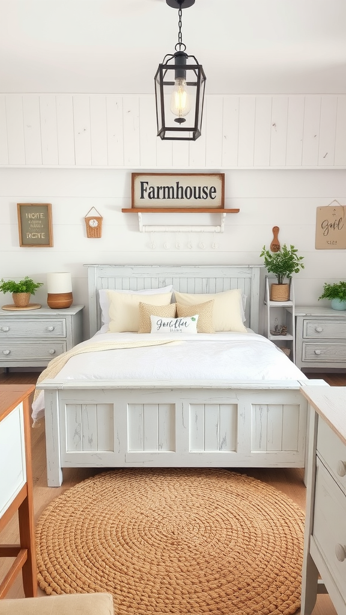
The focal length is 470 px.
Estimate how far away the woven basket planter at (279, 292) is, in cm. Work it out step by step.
Endpoints: (270, 292), (289, 292)
Real size ≈ 17.7 cm
Size in the image = 289 - 270 = 19 px
Distance from the camera = focal length * real size / size in the image = 470 * 17.7 / 19 = 437.8 cm
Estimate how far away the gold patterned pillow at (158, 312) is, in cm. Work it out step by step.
Endpoints: (139, 316), (175, 316)
Real size ≈ 28.8 cm
Size in the image = 175 - 139 = 36 px
Distance from the camera = focal length * real size / size in the image = 470 * 28.8 / 36 = 376.0 cm
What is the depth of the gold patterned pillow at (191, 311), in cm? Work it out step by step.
Endpoints: (176, 316), (212, 316)
Real size ≈ 29.5 cm
Size in the image = 212 - 176 = 36 px
Distance from the camera = focal length * real size / size in the image = 470 * 29.5 / 36 = 385.1 cm
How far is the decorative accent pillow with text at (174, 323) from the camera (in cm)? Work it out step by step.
Endpoints: (151, 324), (196, 324)
Real size ≈ 35.0 cm
Size in the image = 196 - 151 = 45 px
Distance from the camera = focal length * real size / size in the image = 470 * 35.0 / 45 = 365.6 cm
